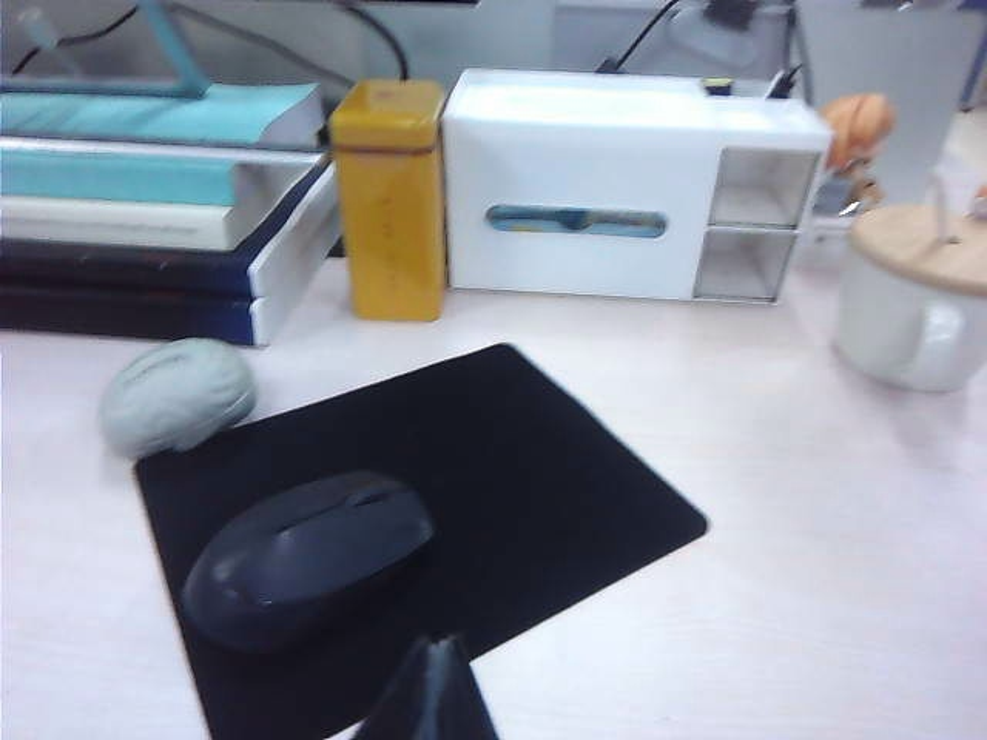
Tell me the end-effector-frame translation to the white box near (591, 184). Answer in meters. right 0.058 m, down 0.053 m, forward 0.384 m
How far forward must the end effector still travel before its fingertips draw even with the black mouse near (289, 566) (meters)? 0.122 m
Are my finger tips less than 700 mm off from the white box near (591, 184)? yes
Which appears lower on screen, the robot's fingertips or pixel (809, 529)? the robot's fingertips
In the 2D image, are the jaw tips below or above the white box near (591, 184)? below
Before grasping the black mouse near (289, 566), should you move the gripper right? no
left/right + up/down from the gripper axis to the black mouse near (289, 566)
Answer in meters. left 0.073 m, down 0.119 m
